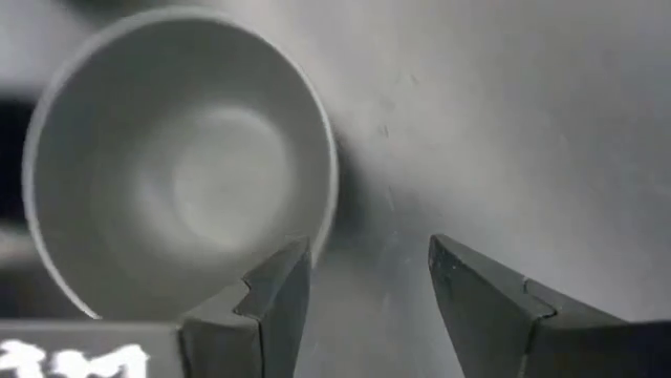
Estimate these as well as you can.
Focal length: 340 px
Checking: how far is the spot at pixel x=450, y=358 from my camera right now?

Around 204mm.

what is distance between the spot at pixel x=456, y=63 and the spot at pixel x=274, y=215

About 147mm.

How far from the camera would you say the spot at pixel x=175, y=237 is?

That's 224mm.

If you stretched a string from the spot at pixel x=401, y=203 straight to the spot at pixel x=175, y=237, how long would it be?

Around 149mm, point to point.

